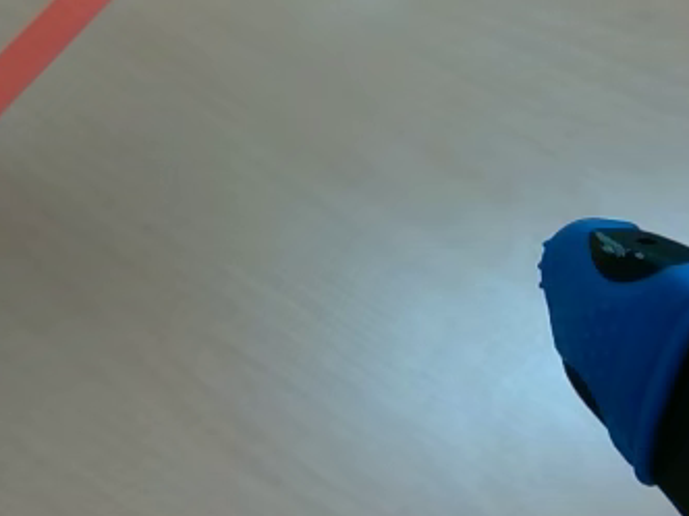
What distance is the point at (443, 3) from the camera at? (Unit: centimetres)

36.9 centimetres

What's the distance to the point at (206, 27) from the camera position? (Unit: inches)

13.6 inches

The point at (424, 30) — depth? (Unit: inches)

14.2 inches

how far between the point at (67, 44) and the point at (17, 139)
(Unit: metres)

0.050 metres

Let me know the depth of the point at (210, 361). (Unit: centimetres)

29.1 centimetres

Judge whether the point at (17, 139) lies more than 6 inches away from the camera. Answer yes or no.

yes

